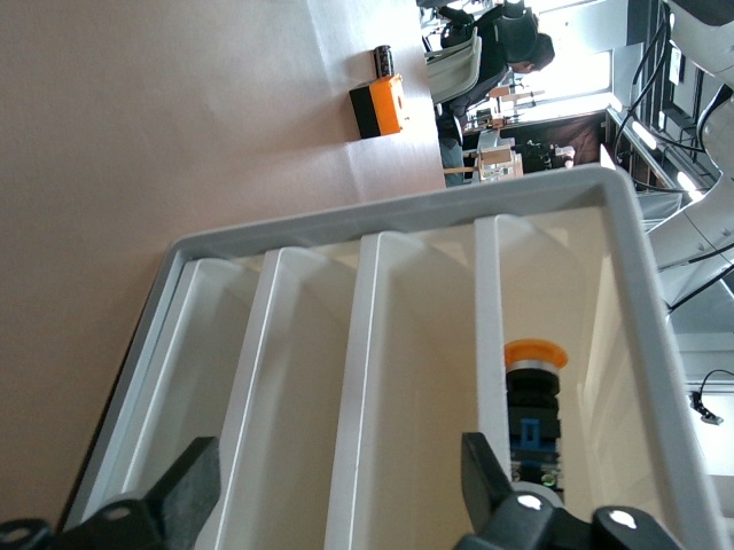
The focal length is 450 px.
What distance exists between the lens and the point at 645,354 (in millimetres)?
181

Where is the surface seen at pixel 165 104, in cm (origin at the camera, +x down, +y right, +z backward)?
(-12.8, -15.0, -32.3)

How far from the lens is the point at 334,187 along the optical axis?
23.57 inches

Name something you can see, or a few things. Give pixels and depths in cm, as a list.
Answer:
- drawer fronts (340,504): 19.9 cm
- orange-capped button (533,389): 23.8 cm

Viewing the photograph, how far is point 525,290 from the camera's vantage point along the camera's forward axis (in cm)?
27.6

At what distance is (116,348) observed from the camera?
0.880 ft

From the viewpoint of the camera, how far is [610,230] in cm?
21.9

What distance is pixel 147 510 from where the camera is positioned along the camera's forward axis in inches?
4.36

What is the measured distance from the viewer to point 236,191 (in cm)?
39.5

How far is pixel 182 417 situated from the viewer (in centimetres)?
26.8

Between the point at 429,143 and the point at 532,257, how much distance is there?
1088 mm

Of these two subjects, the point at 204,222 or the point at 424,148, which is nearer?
the point at 204,222

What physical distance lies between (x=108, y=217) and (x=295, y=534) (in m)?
0.213

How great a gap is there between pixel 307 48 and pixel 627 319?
0.514m

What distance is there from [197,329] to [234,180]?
6.22 inches

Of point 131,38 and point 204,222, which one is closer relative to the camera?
point 131,38

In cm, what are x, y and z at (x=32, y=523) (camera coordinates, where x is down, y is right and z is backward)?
(5.6, -7.8, -10.2)

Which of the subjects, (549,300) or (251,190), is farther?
(251,190)
